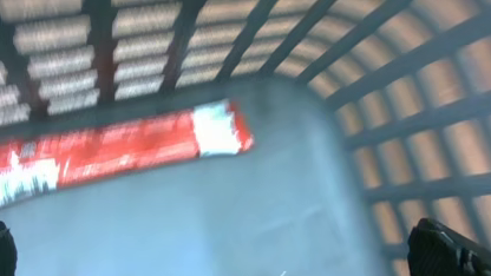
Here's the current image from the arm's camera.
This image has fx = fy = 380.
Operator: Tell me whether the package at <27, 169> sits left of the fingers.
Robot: Yes
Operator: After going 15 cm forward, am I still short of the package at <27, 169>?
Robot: No
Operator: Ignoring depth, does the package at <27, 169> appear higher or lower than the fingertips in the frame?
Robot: Higher
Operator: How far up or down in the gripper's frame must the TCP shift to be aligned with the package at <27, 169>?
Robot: 5.4 cm down
